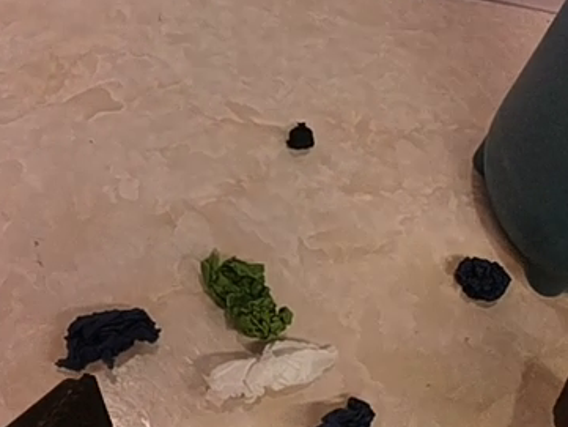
- Along the camera's left-right direction, which way would the dark blue scrap at pixel <99, 336> have to move to get closer to the green scrap at pixel <233, 281>: left or right?
- Right.
- If the dark blue scrap at pixel <99, 336> were in the middle of the frame, which direction, right or left, would the camera turn to put the green scrap at pixel <233, 281> there instead?
- Right.
